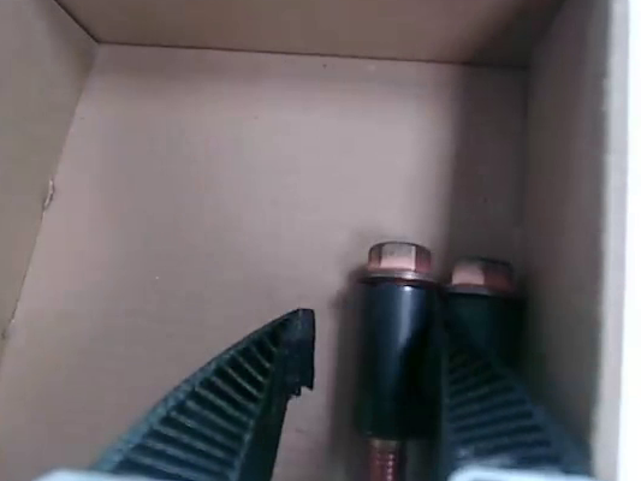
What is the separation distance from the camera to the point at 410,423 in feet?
0.40

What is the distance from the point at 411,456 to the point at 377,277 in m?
0.04

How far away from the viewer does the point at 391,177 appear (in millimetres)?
155

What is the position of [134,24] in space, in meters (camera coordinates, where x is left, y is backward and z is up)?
(0.056, -0.170, 0.066)

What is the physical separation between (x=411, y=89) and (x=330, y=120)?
2.6 cm

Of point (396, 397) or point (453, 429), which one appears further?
point (396, 397)

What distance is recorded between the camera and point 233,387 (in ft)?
0.34

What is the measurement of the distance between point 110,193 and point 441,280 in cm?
10.2

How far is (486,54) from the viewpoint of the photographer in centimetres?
15.6

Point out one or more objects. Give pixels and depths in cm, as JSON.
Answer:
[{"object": "brown cardboard box", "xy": [231, 167], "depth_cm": 16.2}]

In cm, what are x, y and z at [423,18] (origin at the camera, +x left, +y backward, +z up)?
(-2.8, -14.5, 5.9)

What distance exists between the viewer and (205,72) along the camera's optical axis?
6.86 inches

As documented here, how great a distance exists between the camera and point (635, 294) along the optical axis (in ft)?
0.44

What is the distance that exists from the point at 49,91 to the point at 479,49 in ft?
0.42

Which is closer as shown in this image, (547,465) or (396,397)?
(547,465)

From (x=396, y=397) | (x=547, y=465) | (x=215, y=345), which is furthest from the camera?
(x=215, y=345)

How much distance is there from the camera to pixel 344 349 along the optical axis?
0.476 feet

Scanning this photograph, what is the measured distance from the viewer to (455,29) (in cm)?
14.7
